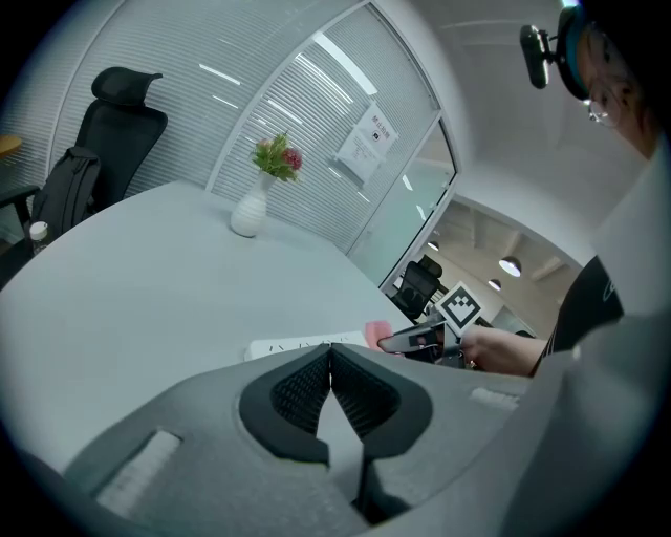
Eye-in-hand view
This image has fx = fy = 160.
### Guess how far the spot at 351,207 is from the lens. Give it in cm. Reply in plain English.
The range from the camera to the spot at 351,207 is 117 centimeters.

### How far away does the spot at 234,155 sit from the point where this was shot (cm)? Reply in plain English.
The image puts the spot at 234,155 at a depth of 61 centimeters.

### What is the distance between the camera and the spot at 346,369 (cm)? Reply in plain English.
The image puts the spot at 346,369 at a depth of 9 centimeters.

